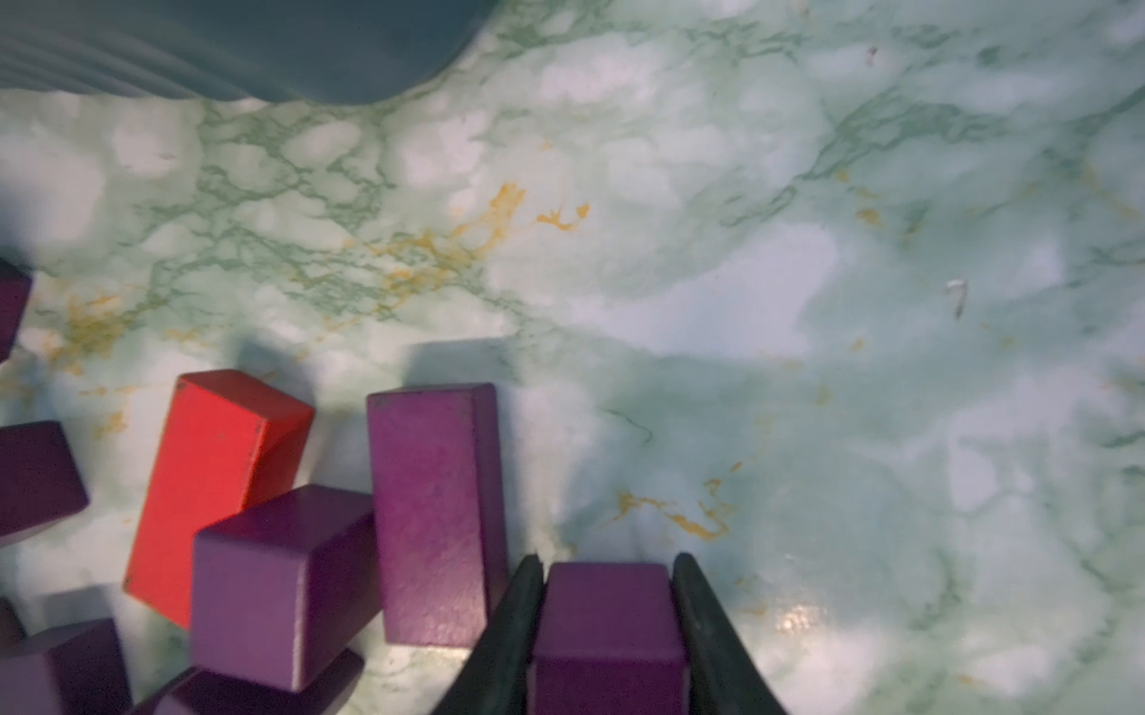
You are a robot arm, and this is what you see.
Query: What's the minimum gripper opening that fits around the purple brick at (435, 445)? Roughly is fine.
Result: Roughly 3 cm.
Query: how long is the thing, the purple brick at (435, 445)
Roughly is fine.
Result: Roughly 6 cm.
Query: How much distance lies between the purple cube at (610, 656) and the purple brick at (435, 445), point to point? Roughly is fine.
Result: Roughly 6 cm.
Query: In terms of distance to the camera, which is greater: the purple brick at (435, 445) or the purple cube at (610, 656)?
Result: The purple brick.
